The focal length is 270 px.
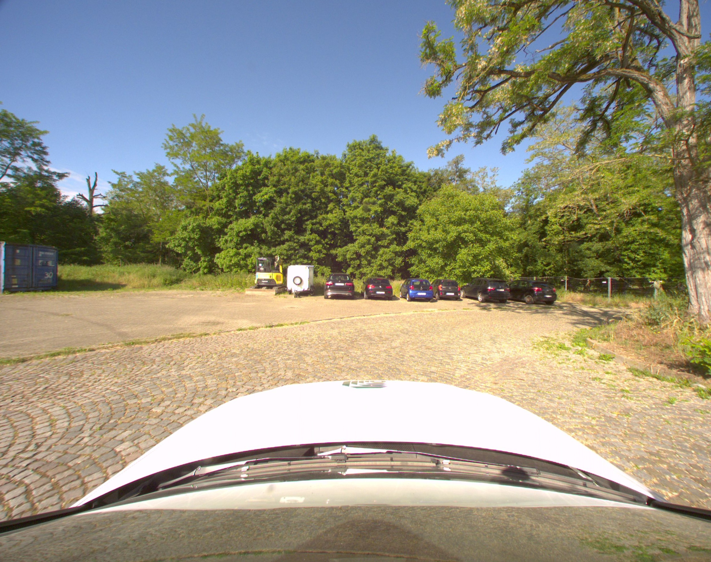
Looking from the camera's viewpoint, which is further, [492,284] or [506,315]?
[492,284]

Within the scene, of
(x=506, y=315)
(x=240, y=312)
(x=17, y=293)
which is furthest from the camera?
(x=17, y=293)

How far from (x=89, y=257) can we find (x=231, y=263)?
616 inches

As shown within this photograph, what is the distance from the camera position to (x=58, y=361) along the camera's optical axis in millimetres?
4497

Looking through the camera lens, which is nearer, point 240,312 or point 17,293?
point 240,312

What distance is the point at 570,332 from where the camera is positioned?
27.9ft

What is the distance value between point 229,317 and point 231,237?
21201 mm

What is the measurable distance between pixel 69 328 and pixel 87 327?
332 mm

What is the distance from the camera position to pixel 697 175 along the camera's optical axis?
5.50 m

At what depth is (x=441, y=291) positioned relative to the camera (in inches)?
716

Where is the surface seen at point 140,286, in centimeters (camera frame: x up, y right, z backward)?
(-51, -1542, -1860)

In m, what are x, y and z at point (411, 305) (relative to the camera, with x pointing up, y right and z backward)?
(-1.39, 2.72, -14.24)

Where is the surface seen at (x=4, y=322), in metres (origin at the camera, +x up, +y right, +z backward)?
(-1.15, -9.68, -7.24)

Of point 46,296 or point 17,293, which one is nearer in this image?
point 46,296

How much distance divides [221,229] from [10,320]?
22878mm

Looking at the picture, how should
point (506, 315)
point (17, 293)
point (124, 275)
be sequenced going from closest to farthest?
point (506, 315), point (17, 293), point (124, 275)

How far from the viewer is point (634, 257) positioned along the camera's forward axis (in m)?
19.2

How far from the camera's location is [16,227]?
75.5 feet

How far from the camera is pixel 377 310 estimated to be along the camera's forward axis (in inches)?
468

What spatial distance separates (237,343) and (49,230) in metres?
33.5

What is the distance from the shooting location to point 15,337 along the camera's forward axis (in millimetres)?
5868

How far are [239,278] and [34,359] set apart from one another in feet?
56.5

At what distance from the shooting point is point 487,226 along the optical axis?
25.3m
